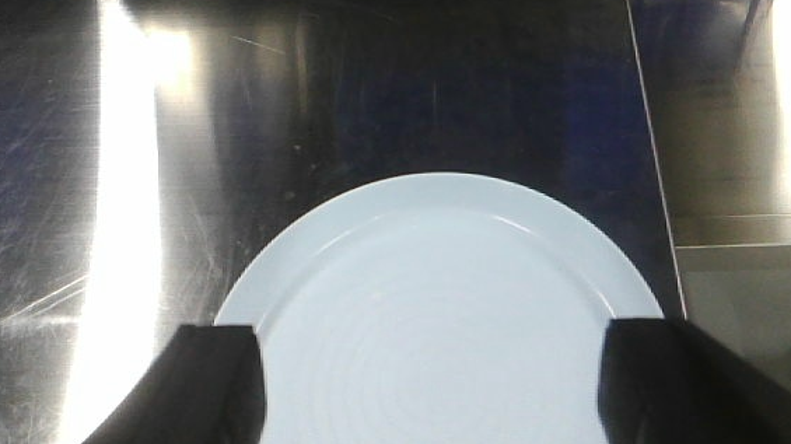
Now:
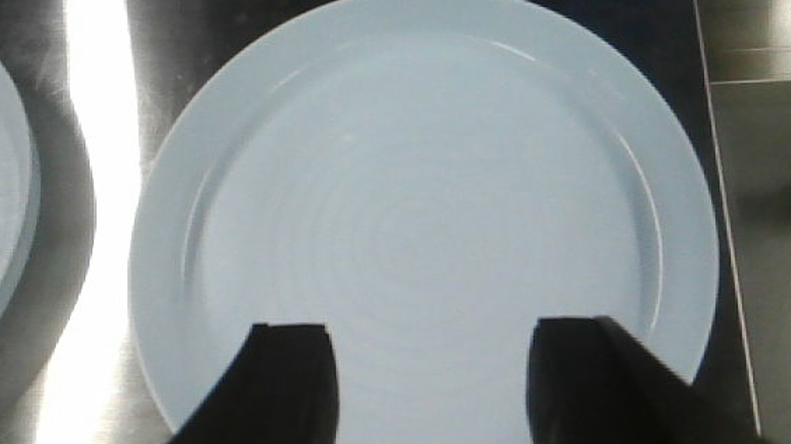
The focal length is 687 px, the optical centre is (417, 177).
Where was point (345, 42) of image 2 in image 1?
[376, 216]
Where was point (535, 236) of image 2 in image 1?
[534, 380]
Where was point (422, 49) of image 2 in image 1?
[438, 222]
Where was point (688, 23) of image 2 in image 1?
[655, 203]
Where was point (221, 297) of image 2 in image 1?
[267, 432]
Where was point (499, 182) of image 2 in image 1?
[502, 334]
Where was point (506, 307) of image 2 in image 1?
[510, 443]
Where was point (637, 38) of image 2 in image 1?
[615, 215]
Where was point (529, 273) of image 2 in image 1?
[529, 413]
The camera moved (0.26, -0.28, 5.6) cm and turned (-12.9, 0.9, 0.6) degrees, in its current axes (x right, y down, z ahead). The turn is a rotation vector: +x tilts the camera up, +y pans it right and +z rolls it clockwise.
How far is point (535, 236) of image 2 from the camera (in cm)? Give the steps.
Match in image 1: (534, 380)
Lens distortion: small
Without the rotation = (534, 380) rotated by (12.9, -0.9, -0.6) degrees = (520, 218)
Disparity in y = 218 - 236 = -18 px
Pixels from centre = 218 - 177 = 41 px
Depth = (focal length * move down - pixels from centre * move ahead) / disparity = (687 * (-0.28) - 41 * 5.6) / (-18) = (-192.36 - 229.6) / (-18) = -421.96 / (-18) = 23.4 cm
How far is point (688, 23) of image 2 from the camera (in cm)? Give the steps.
Match in image 1: (655, 203)
Lens distortion: small
Without the rotation = (655, 203) rotated by (12.9, -0.9, -0.6) degrees = (646, 45)
Disparity in x = 646 - 688 = -42 px
Pixels from centre = 646 - 417 = 229 px
Depth = (focal length * move right - pixels from centre * move ahead) / disparity = (687 * 0.26 - 229 * 5.6) / (-42) = (178.62 - 1282.4) / (-42) = -1103.78 / (-42) = 26.3 cm
